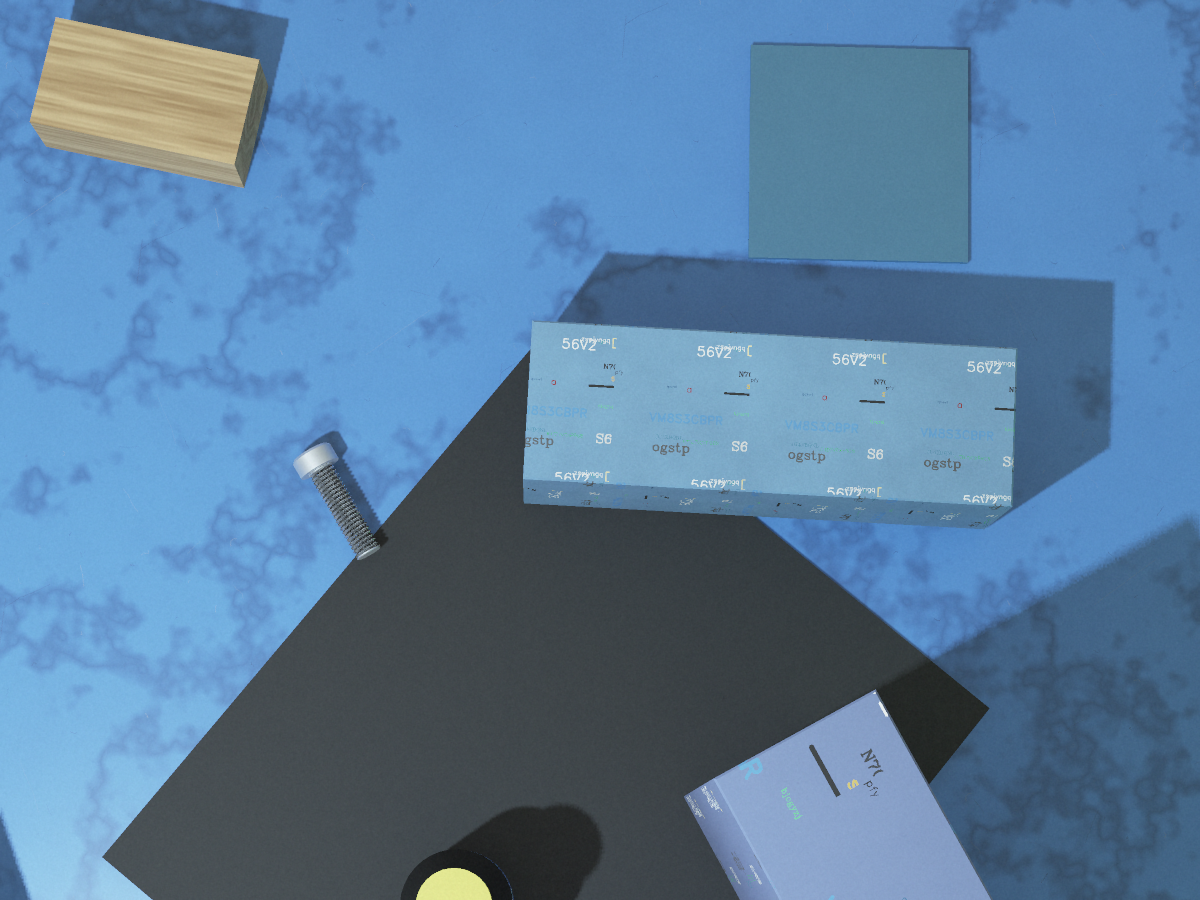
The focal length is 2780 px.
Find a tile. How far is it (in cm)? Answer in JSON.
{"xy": [858, 154], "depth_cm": 124.8}
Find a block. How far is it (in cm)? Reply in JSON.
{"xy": [149, 102], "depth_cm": 120.5}
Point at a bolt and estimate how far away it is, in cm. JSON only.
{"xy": [336, 497], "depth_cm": 120.5}
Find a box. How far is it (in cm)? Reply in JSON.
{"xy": [769, 425], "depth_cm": 115.3}
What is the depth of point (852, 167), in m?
1.25
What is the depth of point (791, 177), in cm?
124.6
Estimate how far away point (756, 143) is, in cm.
124.8
